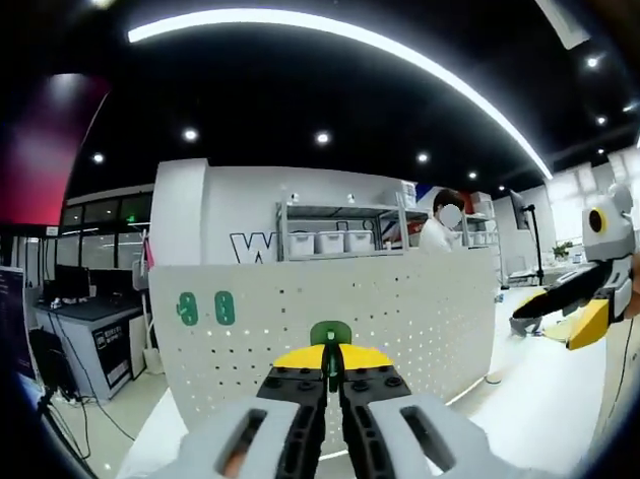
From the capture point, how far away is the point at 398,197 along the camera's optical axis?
2615mm

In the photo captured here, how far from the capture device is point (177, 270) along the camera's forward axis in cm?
23.7

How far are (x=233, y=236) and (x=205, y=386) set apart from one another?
2.53 meters

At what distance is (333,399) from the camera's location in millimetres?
264

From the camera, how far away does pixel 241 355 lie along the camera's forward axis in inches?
9.56

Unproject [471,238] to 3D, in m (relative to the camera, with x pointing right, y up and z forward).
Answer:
(2.752, 0.026, 3.200)

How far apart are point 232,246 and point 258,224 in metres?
0.44

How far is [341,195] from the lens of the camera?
10.267ft

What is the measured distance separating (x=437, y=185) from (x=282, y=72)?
3.78 meters

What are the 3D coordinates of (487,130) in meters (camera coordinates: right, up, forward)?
(2.588, 1.742, 2.268)

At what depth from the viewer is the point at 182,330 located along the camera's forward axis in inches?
8.88

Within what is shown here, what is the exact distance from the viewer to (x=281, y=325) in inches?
10.45

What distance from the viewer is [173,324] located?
8.78 inches

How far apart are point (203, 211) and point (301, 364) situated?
2.76 metres

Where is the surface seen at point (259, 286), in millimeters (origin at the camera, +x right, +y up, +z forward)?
(-78, -61, 266)

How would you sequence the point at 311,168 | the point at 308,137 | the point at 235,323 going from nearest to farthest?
the point at 235,323 → the point at 308,137 → the point at 311,168

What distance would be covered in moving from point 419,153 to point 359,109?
4.794 ft

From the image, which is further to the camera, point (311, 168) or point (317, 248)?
point (311, 168)

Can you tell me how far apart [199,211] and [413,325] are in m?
2.50

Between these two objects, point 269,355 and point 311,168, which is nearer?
point 269,355

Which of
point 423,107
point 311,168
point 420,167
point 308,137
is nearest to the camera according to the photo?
point 423,107

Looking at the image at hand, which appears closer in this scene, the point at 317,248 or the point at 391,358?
the point at 391,358

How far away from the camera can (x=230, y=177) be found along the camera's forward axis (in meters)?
2.67
